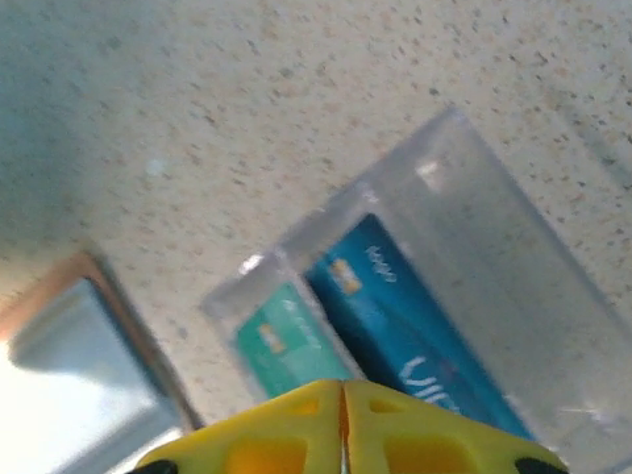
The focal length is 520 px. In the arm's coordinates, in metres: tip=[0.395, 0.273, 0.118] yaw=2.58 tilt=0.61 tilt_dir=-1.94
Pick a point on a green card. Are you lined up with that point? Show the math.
Green card: pixel (289, 348)
Going straight down, the gripper lands at: (371, 357)
Gap right in the image ≈ -0.029 m
Gap up in the image ≈ 0.002 m
Image right, in the arm's axes = (cos(yaw), sin(yaw)) = (cos(2.58), sin(2.58)) = (-0.846, 0.533)
Image up, in the arm's axes = (-sin(yaw), cos(yaw)) = (-0.533, -0.846)
Move = gap right * image right + gap up * image up = -0.029 * (-0.846, 0.533) + 0.002 * (-0.533, -0.846) = (0.023, -0.017) m
Goal = tip + move = (0.395, 0.273) + (0.023, -0.017) = (0.418, 0.256) m
Distance to move = sqrt(0.023^2 + (-0.017)^2) = 0.029 m
Lined up (within 0.02 m)? 0.029 >= 0.02, so no
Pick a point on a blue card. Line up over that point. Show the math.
Blue card: pixel (412, 328)
Going straight down, the gripper lands at: (371, 357)
Gap right in the image ≈ 0.013 m
Gap up in the image ≈ 0.009 m
Image right, in the arm's axes = (cos(yaw), sin(yaw)) = (cos(2.58), sin(2.58)) = (-0.846, 0.533)
Image up, in the arm's axes = (-sin(yaw), cos(yaw)) = (-0.533, -0.846)
Move = gap right * image right + gap up * image up = 0.013 * (-0.846, 0.533) + 0.009 * (-0.533, -0.846) = (-0.016, -0.001) m
Goal = tip + move = (0.395, 0.273) + (-0.016, -0.001) = (0.379, 0.272) m
Distance to move = sqrt((-0.016)^2 + (-0.001)^2) = 0.016 m
Lined up before moving (within 0.02 m)? 0.016 < 0.02, so yes
